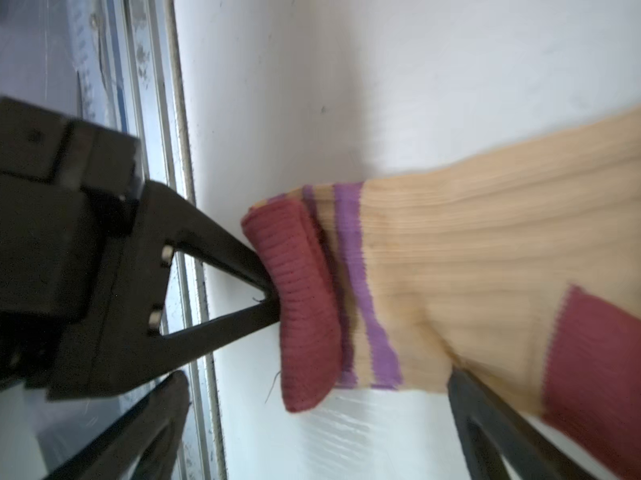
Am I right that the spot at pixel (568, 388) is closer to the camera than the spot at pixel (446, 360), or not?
Yes
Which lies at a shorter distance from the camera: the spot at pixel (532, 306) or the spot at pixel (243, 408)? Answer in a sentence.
From the camera's viewpoint, the closer of the spot at pixel (532, 306) and the spot at pixel (243, 408) is the spot at pixel (532, 306).
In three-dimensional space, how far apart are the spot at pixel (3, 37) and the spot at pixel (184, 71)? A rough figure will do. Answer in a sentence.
The distance separating the spot at pixel (3, 37) and the spot at pixel (184, 71) is roughly 0.33 metres.
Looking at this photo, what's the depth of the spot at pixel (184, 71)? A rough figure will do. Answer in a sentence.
The spot at pixel (184, 71) is at a depth of 0.17 metres.
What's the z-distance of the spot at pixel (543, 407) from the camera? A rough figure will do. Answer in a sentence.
The spot at pixel (543, 407) appears at a camera distance of 0.09 metres.
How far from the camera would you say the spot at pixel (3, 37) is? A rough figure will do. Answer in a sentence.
The z-distance from the camera to the spot at pixel (3, 37) is 0.30 metres.
